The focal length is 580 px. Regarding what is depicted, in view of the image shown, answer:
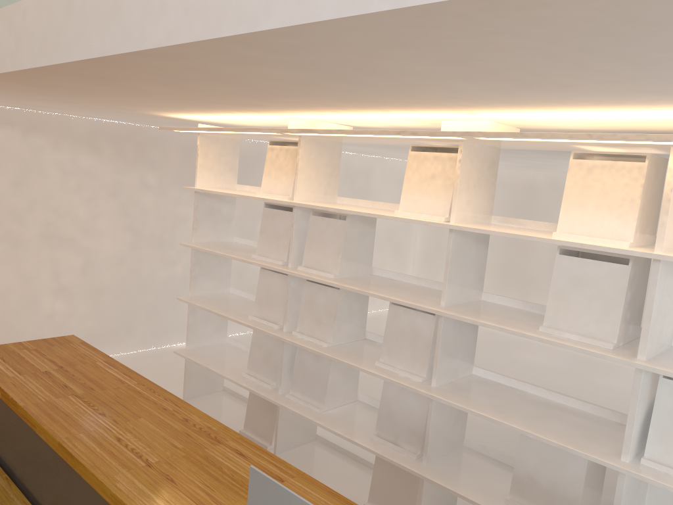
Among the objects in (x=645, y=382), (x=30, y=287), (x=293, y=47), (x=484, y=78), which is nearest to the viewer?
(x=293, y=47)

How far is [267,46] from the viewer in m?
1.22

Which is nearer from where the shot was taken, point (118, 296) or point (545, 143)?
point (545, 143)

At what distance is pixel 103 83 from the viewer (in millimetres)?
2117

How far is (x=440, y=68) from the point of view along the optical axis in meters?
1.28

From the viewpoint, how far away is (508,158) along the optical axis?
4.54 metres

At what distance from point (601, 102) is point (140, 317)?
4.06 metres

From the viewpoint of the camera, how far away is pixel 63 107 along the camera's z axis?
3.44 meters

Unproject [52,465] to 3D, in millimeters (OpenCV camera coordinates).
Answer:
(-985, 741, 2025)

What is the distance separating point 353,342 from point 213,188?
134cm

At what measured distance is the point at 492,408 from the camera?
2.15m

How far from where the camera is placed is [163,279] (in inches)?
191

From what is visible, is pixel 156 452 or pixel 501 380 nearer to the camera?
pixel 156 452

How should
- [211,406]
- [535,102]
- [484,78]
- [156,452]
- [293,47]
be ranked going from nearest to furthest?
1. [293,47]
2. [484,78]
3. [535,102]
4. [156,452]
5. [211,406]

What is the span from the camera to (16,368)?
2557 mm

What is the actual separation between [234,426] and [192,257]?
1.01m

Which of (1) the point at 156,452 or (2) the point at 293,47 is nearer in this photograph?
(2) the point at 293,47

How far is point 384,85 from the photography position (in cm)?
158

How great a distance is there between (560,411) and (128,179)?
3566mm

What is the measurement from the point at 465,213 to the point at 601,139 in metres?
0.68

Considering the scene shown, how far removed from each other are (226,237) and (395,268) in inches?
150

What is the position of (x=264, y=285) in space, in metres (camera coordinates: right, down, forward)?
(-0.38, 0.17, 3.11)

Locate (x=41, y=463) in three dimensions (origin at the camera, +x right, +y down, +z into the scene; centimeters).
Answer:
(-107, 76, 210)
